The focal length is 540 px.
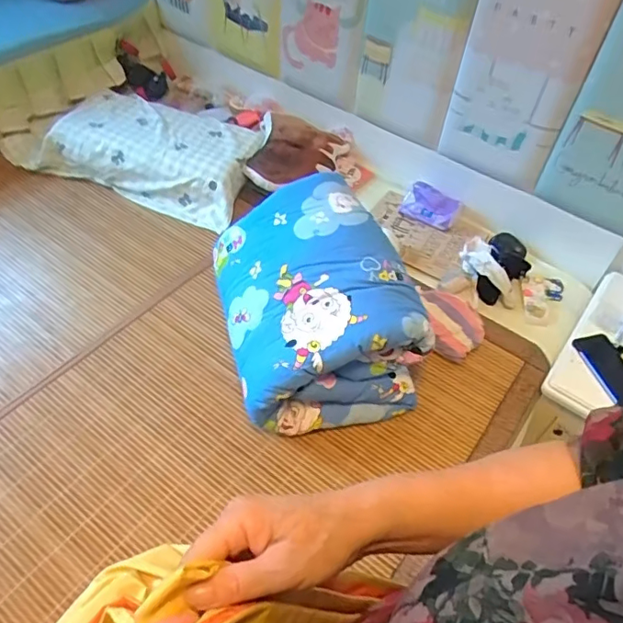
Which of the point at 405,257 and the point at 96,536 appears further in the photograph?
the point at 405,257

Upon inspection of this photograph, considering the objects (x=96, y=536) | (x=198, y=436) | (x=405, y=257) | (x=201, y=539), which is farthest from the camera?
(x=405, y=257)

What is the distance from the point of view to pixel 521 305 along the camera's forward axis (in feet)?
3.847

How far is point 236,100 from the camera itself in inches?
61.95

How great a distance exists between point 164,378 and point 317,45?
0.918 m

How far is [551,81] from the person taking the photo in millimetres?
1015

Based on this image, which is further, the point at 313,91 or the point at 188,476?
the point at 313,91

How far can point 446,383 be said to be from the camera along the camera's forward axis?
103.2cm

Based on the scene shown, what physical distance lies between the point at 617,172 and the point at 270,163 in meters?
0.761

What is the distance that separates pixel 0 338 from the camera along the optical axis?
1058 mm

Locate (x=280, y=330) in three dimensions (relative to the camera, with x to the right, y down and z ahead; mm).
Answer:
(-50, 31, 875)

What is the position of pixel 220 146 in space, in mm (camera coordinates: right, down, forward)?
(-235, -424, 1377)

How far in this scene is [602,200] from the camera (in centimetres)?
111.6

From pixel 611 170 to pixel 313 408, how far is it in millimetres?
757

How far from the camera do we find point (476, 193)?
1.294 meters

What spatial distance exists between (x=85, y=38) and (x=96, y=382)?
3.460ft

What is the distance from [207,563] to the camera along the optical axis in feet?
1.034

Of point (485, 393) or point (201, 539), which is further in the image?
point (485, 393)

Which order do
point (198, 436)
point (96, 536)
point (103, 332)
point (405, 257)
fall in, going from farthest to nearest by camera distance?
point (405, 257) → point (103, 332) → point (198, 436) → point (96, 536)

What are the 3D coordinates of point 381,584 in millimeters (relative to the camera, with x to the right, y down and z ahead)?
(61, 239, 468)

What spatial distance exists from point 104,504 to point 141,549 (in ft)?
0.313

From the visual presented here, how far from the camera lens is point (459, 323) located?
108.9 centimetres

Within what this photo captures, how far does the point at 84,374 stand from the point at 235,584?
811mm
